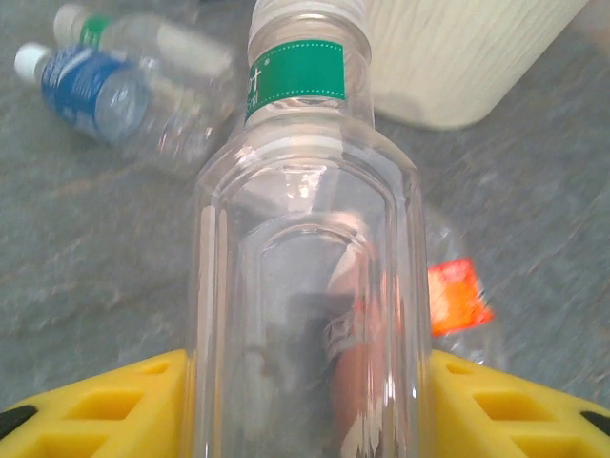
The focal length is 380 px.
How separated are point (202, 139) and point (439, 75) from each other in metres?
0.220

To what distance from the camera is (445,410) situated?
0.074 meters

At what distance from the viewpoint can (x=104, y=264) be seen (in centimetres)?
25.8

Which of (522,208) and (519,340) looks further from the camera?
(522,208)

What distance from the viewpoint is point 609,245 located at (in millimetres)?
353

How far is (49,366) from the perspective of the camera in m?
0.220

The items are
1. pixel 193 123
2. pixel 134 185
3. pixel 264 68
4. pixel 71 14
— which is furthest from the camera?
pixel 71 14

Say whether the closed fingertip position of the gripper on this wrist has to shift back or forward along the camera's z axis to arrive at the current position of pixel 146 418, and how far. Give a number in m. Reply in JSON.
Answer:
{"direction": "back", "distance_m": 0.029}

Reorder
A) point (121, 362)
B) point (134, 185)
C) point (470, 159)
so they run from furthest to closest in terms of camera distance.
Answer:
point (470, 159)
point (134, 185)
point (121, 362)

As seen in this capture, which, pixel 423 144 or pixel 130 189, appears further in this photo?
pixel 423 144

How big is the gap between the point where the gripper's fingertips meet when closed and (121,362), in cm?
18.1

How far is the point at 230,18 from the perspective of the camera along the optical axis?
438 mm

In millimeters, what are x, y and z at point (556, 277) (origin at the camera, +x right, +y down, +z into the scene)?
(222, 41, 322)

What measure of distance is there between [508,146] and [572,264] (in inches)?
5.63

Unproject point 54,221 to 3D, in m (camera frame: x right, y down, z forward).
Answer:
(-0.177, -0.006, 0.268)

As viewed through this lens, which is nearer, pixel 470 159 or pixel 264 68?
pixel 264 68

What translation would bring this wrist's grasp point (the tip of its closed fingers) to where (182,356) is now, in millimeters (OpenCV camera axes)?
(-28, -6, -9)

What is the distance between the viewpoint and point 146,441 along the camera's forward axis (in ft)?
0.211

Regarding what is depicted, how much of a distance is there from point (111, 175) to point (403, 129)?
0.281 meters

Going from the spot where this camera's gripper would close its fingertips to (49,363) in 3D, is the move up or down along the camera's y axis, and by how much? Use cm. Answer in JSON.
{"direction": "down", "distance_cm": 4.5}

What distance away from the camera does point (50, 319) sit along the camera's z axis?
0.768 feet

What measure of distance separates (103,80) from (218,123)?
0.093 m

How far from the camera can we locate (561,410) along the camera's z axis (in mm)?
64

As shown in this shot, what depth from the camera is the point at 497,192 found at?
364 mm

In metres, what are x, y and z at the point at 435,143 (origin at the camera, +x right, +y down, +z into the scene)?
(0.139, -0.089, 0.386)

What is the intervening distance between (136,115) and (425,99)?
26.2cm

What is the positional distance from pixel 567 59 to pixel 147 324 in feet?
2.102
